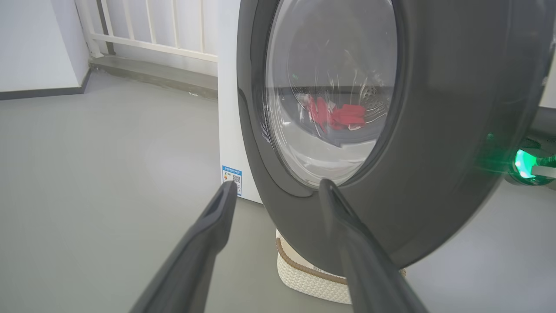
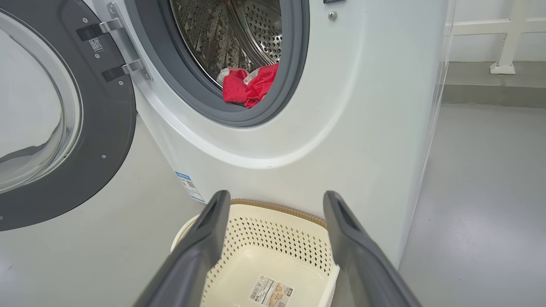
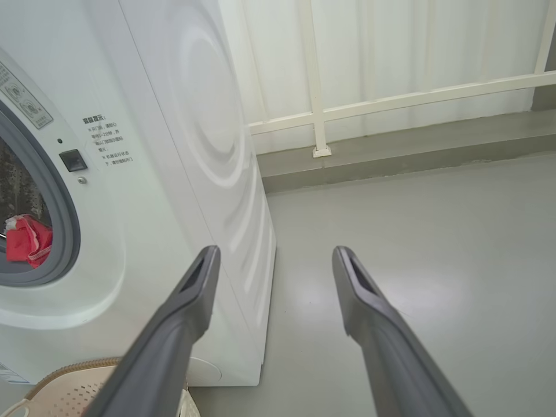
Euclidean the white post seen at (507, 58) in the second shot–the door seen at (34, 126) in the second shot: 138.8 centimeters
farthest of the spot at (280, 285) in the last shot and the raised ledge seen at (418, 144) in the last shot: The raised ledge seen at (418, 144) in the last shot
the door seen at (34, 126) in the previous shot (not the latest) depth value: 38.7 centimeters
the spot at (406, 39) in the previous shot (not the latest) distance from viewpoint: 21.7 centimeters
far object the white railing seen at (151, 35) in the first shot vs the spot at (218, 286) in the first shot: The white railing seen at (151, 35) in the first shot
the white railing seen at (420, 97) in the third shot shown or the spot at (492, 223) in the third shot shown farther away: The white railing seen at (420, 97) in the third shot shown
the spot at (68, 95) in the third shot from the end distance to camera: 125.6 centimeters
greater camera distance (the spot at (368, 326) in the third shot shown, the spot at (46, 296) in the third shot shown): The spot at (46, 296) in the third shot shown
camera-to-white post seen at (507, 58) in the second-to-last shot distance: 87.7 centimeters
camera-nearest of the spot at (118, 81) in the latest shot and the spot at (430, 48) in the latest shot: The spot at (118, 81) in the latest shot
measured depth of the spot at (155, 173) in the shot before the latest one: 99.4 centimeters
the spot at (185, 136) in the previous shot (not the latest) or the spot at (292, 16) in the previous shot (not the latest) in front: The spot at (292, 16) in the previous shot (not the latest)
